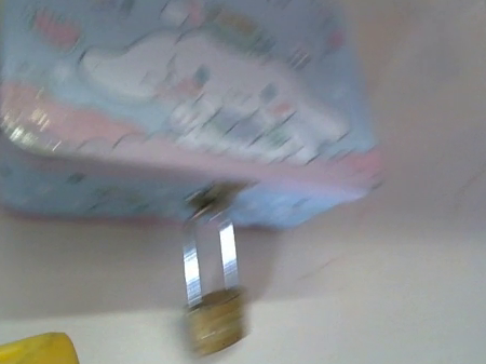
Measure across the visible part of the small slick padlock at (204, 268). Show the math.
Actual span ≈ 3.0 cm
Opposite edges: (185, 269), (237, 268)
Apparent span = √((237 − 185)² + (269 − 268)²) = 52 px
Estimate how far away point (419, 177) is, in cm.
38.3
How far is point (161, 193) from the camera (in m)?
0.185
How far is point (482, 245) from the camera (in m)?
0.402
